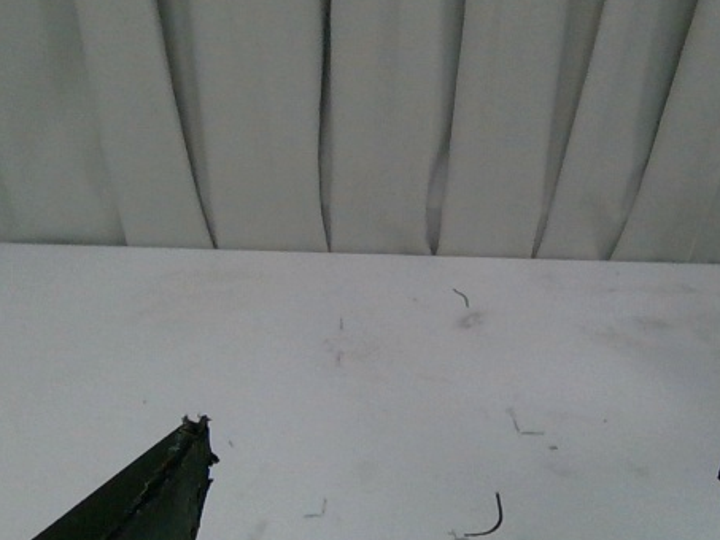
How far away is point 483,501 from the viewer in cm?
40.3

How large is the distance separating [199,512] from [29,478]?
0.391 metres

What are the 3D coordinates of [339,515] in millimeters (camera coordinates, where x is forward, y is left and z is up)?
(394, 13, -154)

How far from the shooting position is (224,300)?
614 mm

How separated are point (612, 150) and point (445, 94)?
173mm

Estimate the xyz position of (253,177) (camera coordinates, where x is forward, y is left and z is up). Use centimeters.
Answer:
(64.3, 10.5, 9.2)

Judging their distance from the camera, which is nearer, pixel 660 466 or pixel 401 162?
pixel 660 466

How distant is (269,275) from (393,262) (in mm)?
131

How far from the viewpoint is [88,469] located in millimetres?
432

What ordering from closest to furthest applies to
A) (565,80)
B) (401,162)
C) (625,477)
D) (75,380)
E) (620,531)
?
(620,531)
(625,477)
(75,380)
(565,80)
(401,162)

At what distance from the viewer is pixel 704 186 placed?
2.009 feet

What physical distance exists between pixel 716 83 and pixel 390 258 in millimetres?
355

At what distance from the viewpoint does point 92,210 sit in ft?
2.250

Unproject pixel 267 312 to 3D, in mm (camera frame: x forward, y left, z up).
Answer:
(598, 85, -40)

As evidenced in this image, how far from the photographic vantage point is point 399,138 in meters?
0.608

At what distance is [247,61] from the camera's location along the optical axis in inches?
22.51

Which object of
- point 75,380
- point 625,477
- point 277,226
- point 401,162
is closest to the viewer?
point 625,477

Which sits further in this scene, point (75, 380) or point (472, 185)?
point (472, 185)

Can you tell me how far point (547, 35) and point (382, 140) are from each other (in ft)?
0.572

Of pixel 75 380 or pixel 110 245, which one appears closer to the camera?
pixel 75 380

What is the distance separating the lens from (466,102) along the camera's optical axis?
580mm

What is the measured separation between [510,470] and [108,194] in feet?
1.602

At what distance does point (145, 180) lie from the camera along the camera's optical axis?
648 mm
